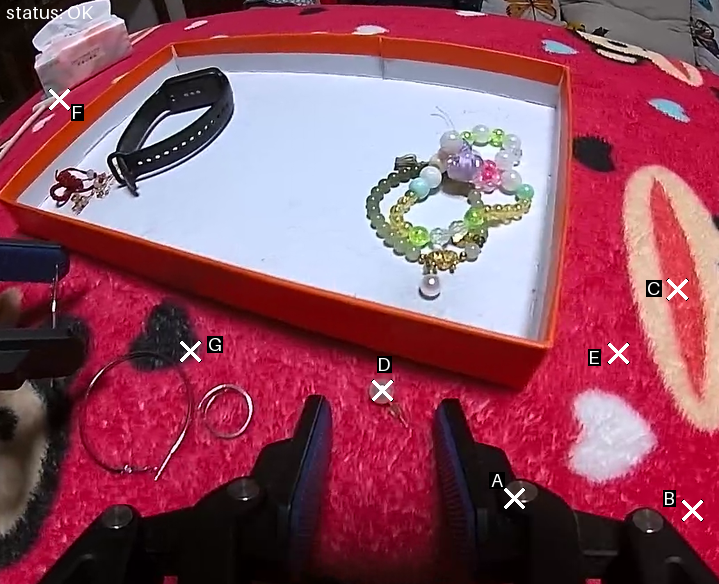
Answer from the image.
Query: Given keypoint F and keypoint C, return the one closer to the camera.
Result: keypoint C
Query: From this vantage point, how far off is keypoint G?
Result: about 15.0 centimetres
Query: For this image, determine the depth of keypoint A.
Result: about 7.3 centimetres
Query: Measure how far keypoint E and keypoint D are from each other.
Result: about 8.5 centimetres
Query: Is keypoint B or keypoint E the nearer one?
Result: keypoint B
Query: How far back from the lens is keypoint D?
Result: about 13.4 centimetres
